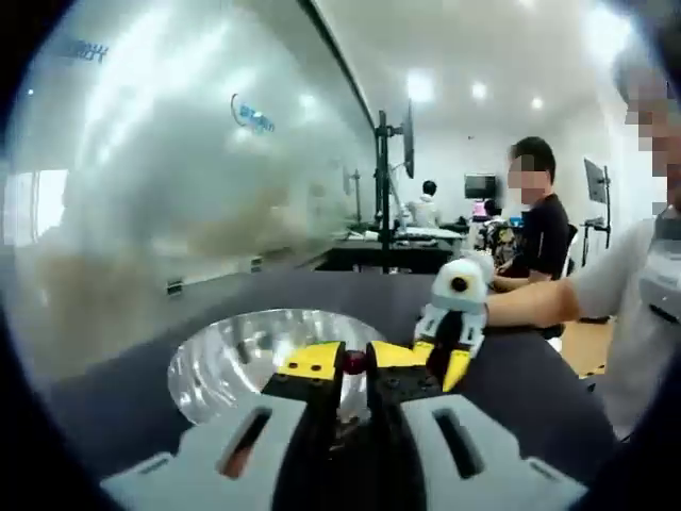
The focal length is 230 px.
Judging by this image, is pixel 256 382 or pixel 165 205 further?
pixel 165 205

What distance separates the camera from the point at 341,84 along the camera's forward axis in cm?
152.4

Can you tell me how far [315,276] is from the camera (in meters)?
0.772

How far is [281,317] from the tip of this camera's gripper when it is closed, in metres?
0.158

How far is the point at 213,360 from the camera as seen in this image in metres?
0.174

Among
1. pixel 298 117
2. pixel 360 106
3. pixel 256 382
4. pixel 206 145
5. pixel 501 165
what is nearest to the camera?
pixel 256 382

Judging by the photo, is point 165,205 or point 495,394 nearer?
point 495,394

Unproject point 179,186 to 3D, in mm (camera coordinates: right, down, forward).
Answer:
(-380, -136, 394)

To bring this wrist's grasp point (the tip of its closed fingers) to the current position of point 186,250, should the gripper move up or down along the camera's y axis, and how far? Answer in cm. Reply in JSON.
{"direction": "up", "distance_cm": 4.1}

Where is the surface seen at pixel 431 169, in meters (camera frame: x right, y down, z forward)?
(1.442, -1.305, 3.485)

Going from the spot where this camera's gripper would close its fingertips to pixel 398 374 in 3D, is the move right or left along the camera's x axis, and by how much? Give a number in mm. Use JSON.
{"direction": "right", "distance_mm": 24}

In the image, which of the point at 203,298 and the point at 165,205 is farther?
the point at 203,298

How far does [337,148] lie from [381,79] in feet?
4.229

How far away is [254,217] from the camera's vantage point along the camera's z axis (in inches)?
28.11

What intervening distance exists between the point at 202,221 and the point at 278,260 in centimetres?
44.6

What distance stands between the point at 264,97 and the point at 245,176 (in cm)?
31.8

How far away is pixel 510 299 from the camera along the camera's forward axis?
32.5 cm

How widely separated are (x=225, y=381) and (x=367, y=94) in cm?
296.4

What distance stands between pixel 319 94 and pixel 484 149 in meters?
3.303

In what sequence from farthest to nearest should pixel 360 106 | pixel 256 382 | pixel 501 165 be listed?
1. pixel 501 165
2. pixel 360 106
3. pixel 256 382

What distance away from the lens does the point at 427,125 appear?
3286mm

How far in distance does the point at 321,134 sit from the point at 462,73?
1.949 meters

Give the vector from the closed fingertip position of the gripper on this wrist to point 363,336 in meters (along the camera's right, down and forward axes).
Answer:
(0.020, 0.046, 0.103)

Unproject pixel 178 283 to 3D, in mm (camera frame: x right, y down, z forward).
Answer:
(-394, 87, 412)

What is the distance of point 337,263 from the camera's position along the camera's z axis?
1391 millimetres

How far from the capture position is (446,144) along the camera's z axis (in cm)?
329.4

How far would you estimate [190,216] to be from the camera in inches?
17.39
